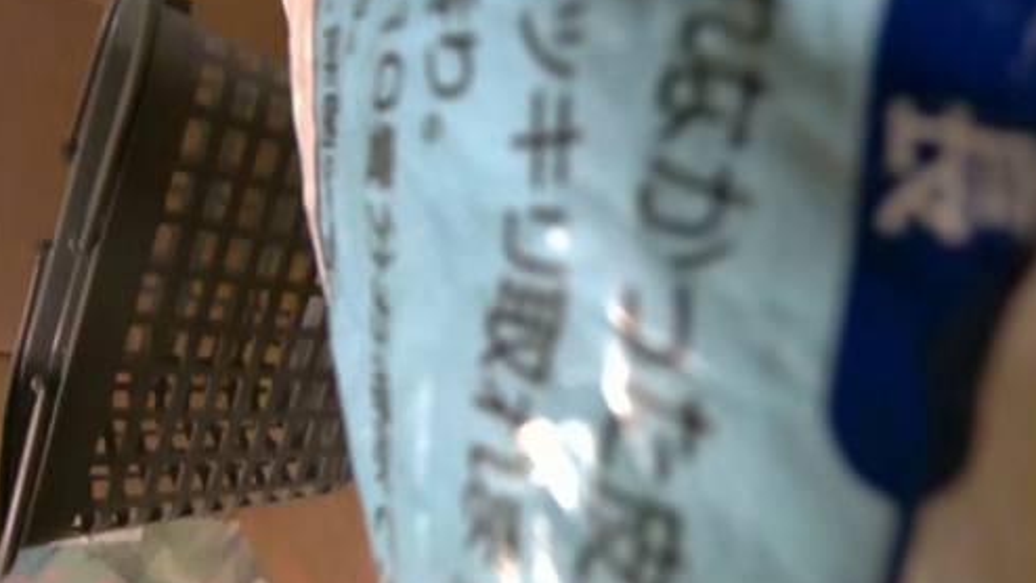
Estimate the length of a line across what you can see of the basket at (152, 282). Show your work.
True size ≈ 39.5 cm
Edges: (98, 34), (171, 516)
Size in pixels = √((171 - 98)² + (516 - 34)²) = 487 px
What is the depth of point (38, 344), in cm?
64.4
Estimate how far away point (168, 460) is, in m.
0.495
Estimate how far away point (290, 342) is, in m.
0.523
